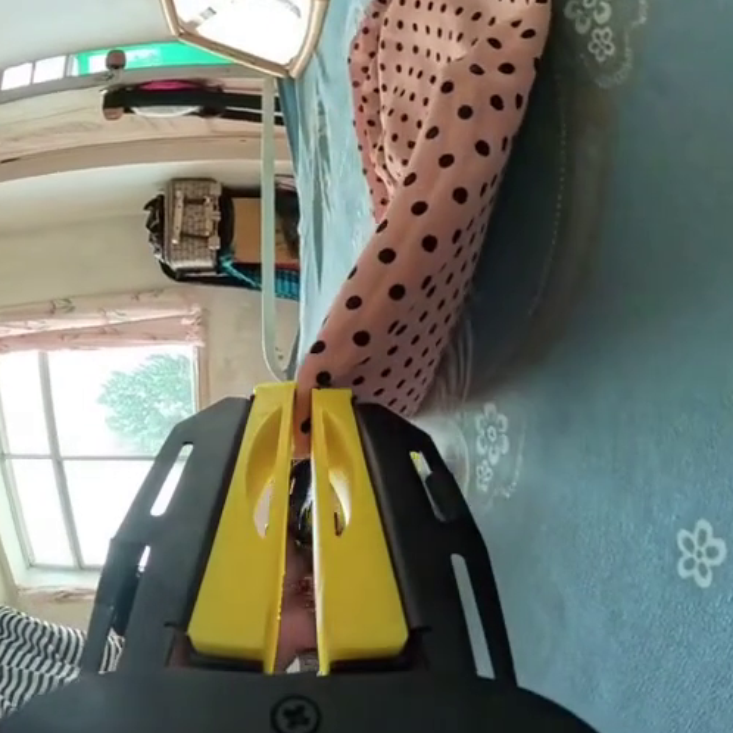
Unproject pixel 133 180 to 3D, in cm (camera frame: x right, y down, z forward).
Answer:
(-145.6, -124.4, 225.6)

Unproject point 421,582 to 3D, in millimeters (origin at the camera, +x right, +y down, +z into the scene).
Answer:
(11, 38, 68)

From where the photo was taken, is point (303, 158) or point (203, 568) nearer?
point (203, 568)

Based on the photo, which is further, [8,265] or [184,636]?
[8,265]

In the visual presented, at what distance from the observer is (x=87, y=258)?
2987 mm

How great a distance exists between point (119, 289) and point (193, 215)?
4.294 feet

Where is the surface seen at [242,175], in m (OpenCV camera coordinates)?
(-0.747, -1.218, 2.391)

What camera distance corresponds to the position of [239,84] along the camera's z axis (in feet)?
3.679

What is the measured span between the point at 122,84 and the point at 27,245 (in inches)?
112.72

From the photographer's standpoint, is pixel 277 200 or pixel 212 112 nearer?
pixel 212 112

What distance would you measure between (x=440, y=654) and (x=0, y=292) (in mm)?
4385

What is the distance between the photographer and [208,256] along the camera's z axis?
2442 millimetres

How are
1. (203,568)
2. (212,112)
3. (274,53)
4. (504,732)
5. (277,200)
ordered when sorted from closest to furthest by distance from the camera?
1. (504,732)
2. (203,568)
3. (274,53)
4. (212,112)
5. (277,200)

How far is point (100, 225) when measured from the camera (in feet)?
9.744

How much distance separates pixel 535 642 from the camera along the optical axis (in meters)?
0.193

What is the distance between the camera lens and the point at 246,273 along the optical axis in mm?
2668

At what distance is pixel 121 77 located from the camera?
993 millimetres

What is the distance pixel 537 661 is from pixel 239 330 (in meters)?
3.461

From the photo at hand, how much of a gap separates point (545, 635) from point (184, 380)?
12.422ft

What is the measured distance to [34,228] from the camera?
2795 millimetres

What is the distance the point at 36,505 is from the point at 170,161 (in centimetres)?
402.0

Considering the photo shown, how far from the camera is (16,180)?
1.782 metres

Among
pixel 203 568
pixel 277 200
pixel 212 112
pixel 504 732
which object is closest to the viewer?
pixel 504 732
